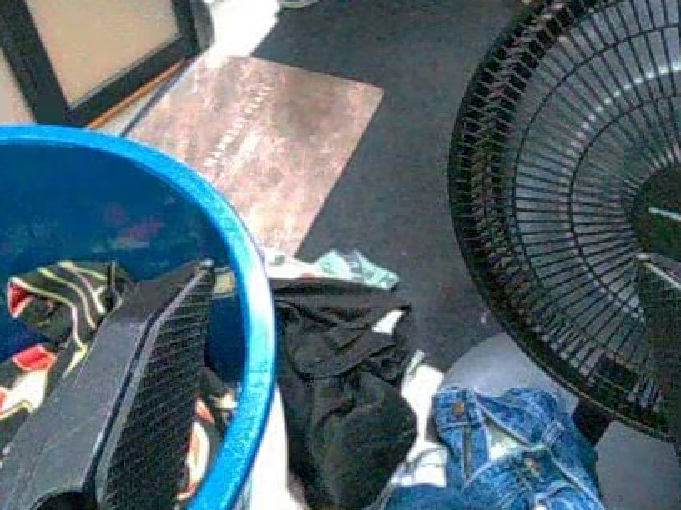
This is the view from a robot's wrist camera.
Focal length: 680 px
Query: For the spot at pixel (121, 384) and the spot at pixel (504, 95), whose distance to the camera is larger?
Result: the spot at pixel (504, 95)
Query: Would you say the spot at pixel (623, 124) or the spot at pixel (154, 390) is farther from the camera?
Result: the spot at pixel (623, 124)
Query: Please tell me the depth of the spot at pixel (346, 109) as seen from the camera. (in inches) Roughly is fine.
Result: 45 inches
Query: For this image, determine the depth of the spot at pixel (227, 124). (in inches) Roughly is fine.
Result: 45 inches
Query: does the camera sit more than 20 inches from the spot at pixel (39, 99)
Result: yes
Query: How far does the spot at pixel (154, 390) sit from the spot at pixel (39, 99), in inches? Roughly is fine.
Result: 41 inches
